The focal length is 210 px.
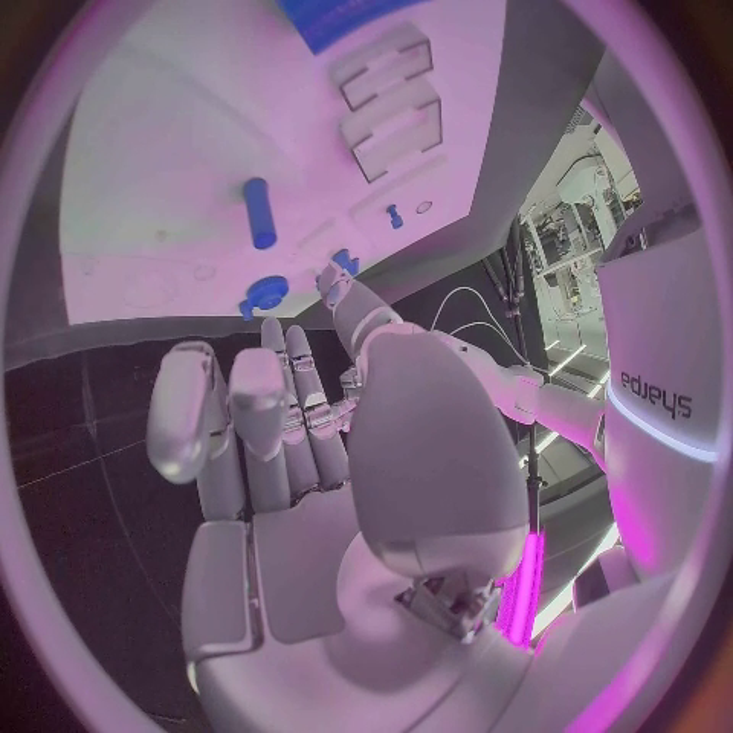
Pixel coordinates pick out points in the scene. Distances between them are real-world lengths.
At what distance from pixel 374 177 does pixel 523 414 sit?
49.5cm

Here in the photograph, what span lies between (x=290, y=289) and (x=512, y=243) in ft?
2.349

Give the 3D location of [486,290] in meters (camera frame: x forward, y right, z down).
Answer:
(0.639, 0.459, -0.216)

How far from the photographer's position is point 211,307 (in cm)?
23.9

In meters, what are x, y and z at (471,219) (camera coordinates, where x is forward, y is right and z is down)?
(0.298, 0.199, -0.208)

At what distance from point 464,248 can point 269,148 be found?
48.1 centimetres

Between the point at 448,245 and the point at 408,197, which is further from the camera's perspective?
the point at 448,245

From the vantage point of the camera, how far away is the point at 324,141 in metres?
0.110

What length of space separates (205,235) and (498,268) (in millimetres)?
851

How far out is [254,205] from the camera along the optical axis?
0.356 ft

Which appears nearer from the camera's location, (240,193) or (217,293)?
(240,193)

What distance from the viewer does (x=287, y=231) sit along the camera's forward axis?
0.184 m

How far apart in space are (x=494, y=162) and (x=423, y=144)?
13.9 centimetres

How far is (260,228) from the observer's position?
4.19 inches

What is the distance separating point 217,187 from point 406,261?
0.368 m

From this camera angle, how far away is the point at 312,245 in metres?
0.222

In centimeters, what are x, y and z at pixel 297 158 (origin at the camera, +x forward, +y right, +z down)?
(11.4, -4.4, -11.8)

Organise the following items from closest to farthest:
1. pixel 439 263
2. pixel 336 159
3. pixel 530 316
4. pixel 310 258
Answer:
1. pixel 336 159
2. pixel 310 258
3. pixel 439 263
4. pixel 530 316

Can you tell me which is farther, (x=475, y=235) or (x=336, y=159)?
(x=475, y=235)

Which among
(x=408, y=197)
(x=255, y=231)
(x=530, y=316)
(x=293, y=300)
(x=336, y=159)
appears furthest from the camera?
(x=530, y=316)

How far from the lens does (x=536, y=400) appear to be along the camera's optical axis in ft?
1.253

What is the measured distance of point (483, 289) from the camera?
25.23 inches

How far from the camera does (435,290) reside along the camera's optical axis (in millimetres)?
699
